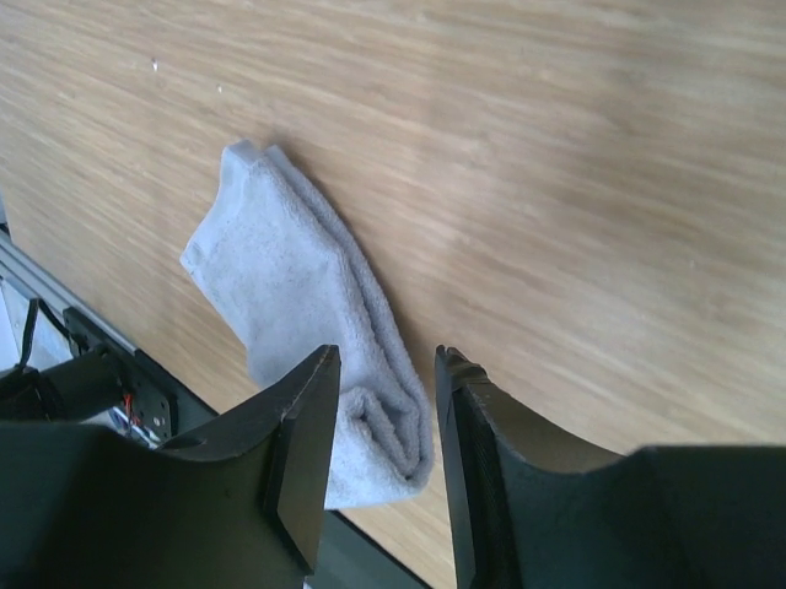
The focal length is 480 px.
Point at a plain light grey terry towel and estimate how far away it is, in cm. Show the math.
Location: (272, 257)
Edges: (221, 172), (412, 495)
Apparent size = √((412 - 221)² + (495 - 172)²) = 375 px
True size ≈ 19.1 cm
Distance from the camera = focal length · true size / apparent size = 480 · 19.1 / 375 = 24.4 cm
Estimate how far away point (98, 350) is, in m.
0.483
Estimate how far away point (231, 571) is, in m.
0.063
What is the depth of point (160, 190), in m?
0.352
